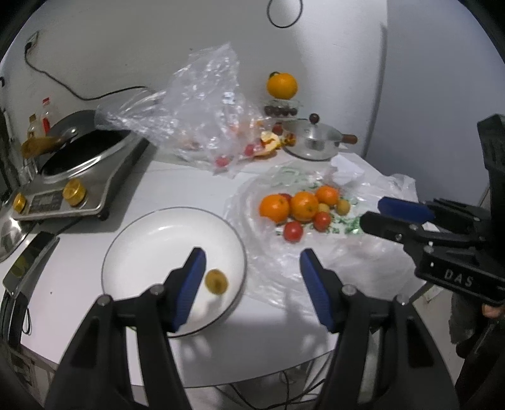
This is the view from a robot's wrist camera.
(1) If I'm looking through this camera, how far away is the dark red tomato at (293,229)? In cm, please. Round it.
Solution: Roughly 25 centimetres from the viewpoint.
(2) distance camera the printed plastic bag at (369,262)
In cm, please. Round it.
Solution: It's 22 centimetres away.
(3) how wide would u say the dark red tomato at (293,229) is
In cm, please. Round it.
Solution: Maybe 3 centimetres.
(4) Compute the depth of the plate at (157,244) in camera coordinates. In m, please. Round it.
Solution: It's roughly 0.24 metres from the lens.
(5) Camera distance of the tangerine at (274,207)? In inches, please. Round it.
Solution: Around 10 inches.
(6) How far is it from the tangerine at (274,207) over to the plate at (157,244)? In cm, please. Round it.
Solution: My estimate is 17 centimetres.
